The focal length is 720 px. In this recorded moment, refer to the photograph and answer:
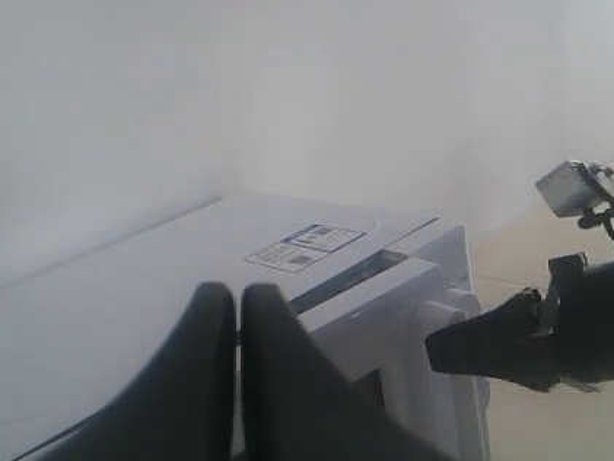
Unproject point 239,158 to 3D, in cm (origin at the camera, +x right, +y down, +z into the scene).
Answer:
(-7.8, -8.4, 82.9)

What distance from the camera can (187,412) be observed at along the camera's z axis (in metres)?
0.08

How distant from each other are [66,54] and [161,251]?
0.21 metres

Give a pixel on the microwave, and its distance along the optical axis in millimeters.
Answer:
[72, 340], 526 millimeters

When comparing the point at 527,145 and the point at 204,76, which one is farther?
the point at 527,145

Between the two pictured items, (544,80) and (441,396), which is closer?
(441,396)

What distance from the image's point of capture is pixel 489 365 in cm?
50.9

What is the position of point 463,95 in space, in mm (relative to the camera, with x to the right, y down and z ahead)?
(236, -206, 1106)

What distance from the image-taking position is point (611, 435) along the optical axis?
75.1cm

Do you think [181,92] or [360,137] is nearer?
[181,92]

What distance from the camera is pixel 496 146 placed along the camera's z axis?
119.5 cm

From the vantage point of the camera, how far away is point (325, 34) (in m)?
0.89

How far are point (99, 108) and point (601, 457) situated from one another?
0.58 metres

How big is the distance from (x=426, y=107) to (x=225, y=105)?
14.49 inches

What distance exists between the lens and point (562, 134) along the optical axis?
1333 mm

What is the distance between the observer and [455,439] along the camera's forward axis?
58.7cm

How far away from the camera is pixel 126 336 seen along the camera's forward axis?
1.700 ft

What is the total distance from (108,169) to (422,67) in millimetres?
512
